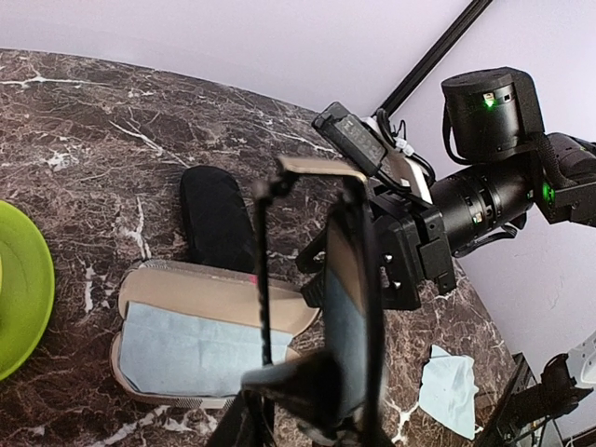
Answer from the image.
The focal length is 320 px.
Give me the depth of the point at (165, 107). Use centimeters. About 40.6 cm.
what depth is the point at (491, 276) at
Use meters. About 0.643 m.
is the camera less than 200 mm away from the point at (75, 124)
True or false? False.
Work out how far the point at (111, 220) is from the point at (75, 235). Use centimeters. About 3.8 cm.
